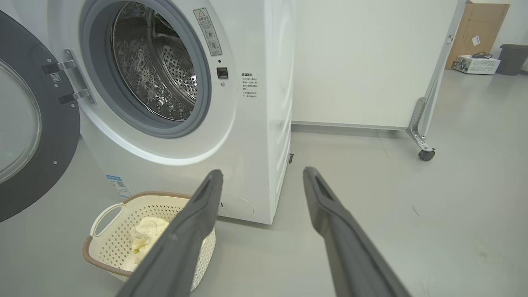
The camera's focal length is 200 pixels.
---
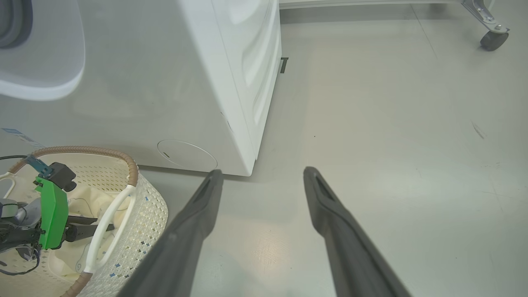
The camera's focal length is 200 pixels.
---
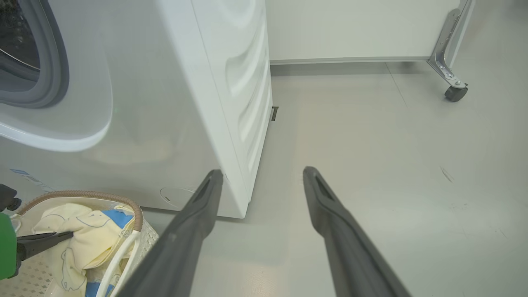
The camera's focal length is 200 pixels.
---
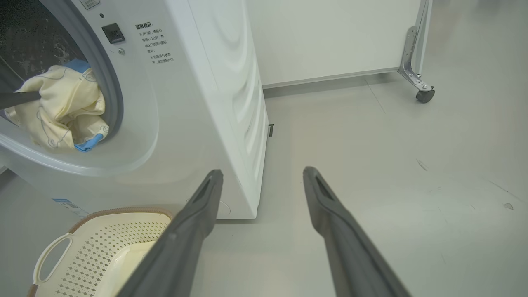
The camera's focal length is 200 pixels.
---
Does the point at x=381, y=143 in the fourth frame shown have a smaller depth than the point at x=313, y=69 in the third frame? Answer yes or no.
Yes
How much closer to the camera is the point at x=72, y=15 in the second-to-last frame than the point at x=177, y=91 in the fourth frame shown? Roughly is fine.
10 cm
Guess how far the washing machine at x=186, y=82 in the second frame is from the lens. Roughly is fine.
21 cm
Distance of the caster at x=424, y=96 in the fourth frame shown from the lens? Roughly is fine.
75 cm
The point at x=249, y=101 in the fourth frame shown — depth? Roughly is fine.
50 cm
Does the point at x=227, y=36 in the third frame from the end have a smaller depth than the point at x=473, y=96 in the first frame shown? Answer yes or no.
Yes
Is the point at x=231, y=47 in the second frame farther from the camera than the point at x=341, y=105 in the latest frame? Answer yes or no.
No
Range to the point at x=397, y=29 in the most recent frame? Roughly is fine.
76 cm
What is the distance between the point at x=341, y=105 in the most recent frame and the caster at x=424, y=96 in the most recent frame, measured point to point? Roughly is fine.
29 cm
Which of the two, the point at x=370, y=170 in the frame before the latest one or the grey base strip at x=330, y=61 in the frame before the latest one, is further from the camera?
The grey base strip at x=330, y=61 in the frame before the latest one
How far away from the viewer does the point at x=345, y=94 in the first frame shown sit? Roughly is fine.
97 cm
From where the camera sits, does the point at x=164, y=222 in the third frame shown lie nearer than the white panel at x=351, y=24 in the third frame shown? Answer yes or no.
Yes
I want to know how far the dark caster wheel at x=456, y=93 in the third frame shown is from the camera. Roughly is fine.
63 cm
